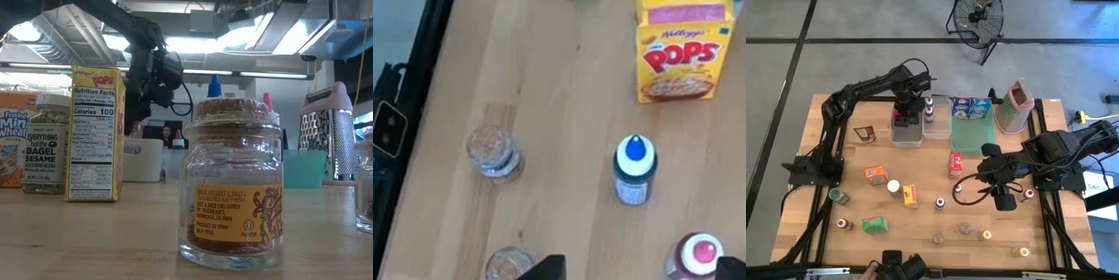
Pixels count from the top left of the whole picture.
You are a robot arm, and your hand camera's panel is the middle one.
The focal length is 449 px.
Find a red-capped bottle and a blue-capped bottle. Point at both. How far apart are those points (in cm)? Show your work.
Red-capped bottle: at (696, 257), depth ≈ 30.3 cm
Blue-capped bottle: at (634, 168), depth ≈ 32.5 cm
Gap in the image plane ≈ 7.3 cm
Depth gap = 32.5 - 30.3 = 2.2 cm
Total distance = √(gap in the image plane² + depth gap²) = √(7.3² + 2.2²) = 7.6 cm
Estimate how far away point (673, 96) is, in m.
0.421
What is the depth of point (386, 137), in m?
0.405
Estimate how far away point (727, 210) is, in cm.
40.8
